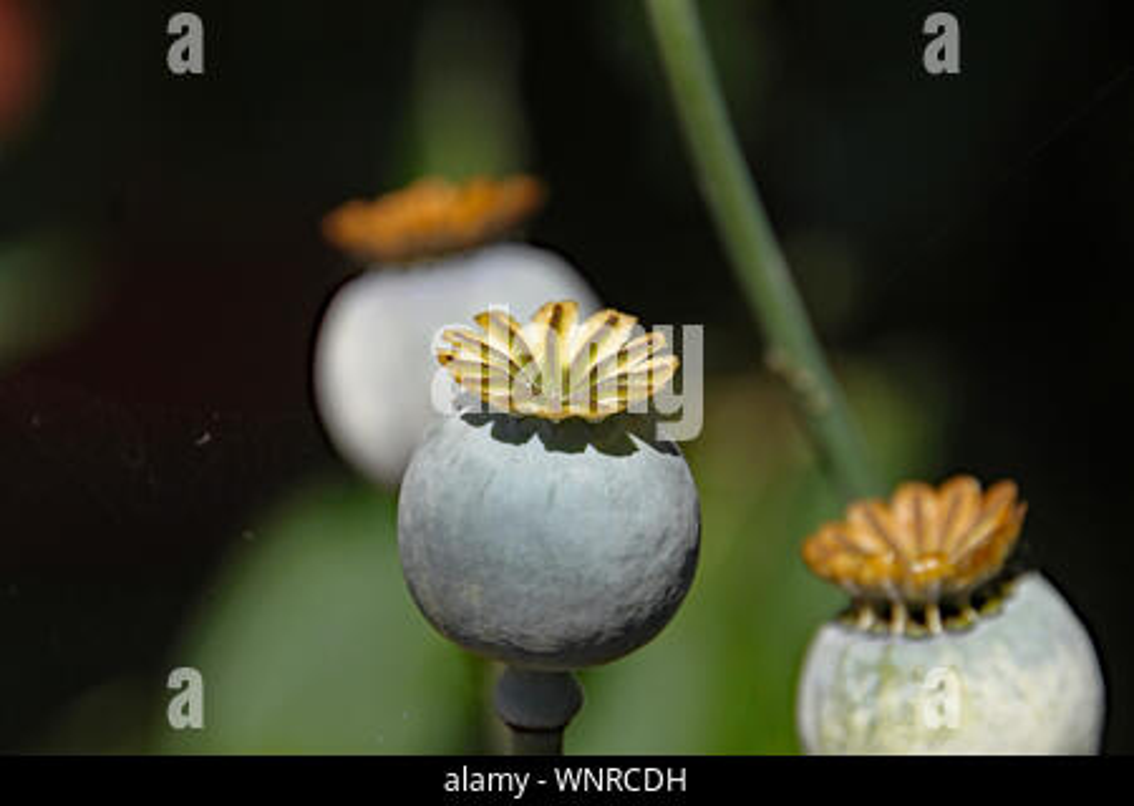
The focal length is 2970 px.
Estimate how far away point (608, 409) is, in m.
0.35
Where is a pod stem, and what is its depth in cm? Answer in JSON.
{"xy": [538, 709], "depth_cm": 35.6}
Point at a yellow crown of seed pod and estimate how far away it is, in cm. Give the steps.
Position in the image: (558, 361)
Endpoints: (437, 356), (676, 366)
Span in pixels = √((676 - 437)² + (366 - 356)²) = 239 px
Actual span ≈ 2.8 cm
Distance = focal length · actual span / span in pixels = 2970 · 2.8 / 239 = 34.8 cm
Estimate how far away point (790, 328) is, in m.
0.45
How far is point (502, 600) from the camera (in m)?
0.35
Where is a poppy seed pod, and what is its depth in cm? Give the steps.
Position in the image: (550, 494)
Endpoints: (540, 668), (560, 303)
Span in pixels = √((560 - 540)² + (668 - 303)²) = 366 px
Actual span ≈ 4.3 cm
Distance = focal length · actual span / span in pixels = 2970 · 4.3 / 366 = 34.9 cm
